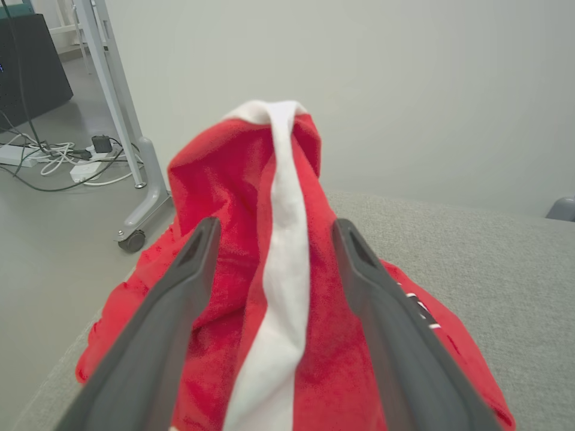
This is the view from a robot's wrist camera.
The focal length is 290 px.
Question: Do you think the spot at column 390, row 212 or the spot at column 51, row 287 is closer to the camera? Use a full sentence.
Answer: Comparing how far the spot at column 390, row 212 and the spot at column 51, row 287 are from the camera, the nearer is the spot at column 390, row 212.

Question: depth from camera for the spot at column 89, row 196
Use a full sentence.
Answer: Along the camera's viewing axis, the spot at column 89, row 196 is 1.031 m out.

Question: What's the distance from my viewpoint to the spot at column 487, row 145? Use a full sentence.
Answer: The image puts the spot at column 487, row 145 at a depth of 0.536 m.

Question: Is the spot at column 151, row 227 more remote from the camera than the spot at column 27, row 150? Yes or no?
Answer: no

Question: If you measured straight from the spot at column 151, row 227 to the spot at column 487, row 145 with a ruler, what would you get? Use a full sentence.
Answer: The estimated distance from the spot at column 487, row 145 to the spot at column 151, row 227 is 0.846 m.

Question: How much is the distance from the spot at column 400, row 193 to the spot at column 51, row 287? Use a full sentence.
Answer: The direct distance between the spot at column 400, row 193 and the spot at column 51, row 287 works out to 0.893 m.

